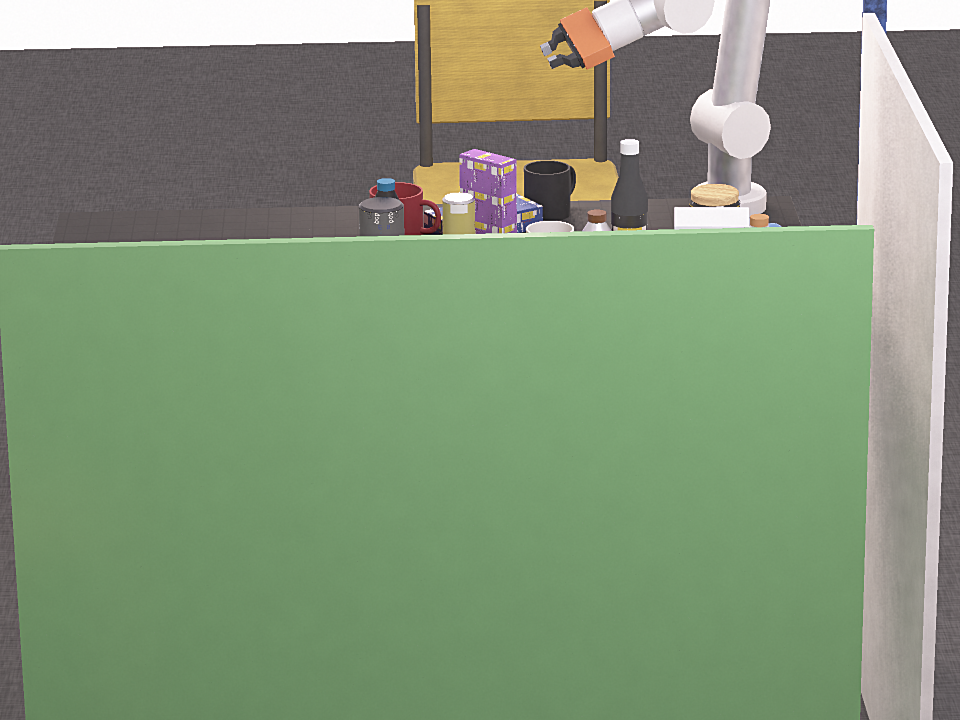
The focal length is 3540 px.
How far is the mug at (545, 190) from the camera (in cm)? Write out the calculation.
Actual size ≈ 8.4 cm
Edges: (524, 190), (573, 190)
Apparent size = 573 − 524 = 49 px
Depth = focal length × actual size ÷ apparent size = 3540 × 8.4 ÷ 49 = 606.9 cm
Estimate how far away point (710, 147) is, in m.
6.069
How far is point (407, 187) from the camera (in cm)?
600.5
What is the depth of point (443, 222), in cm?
578.6
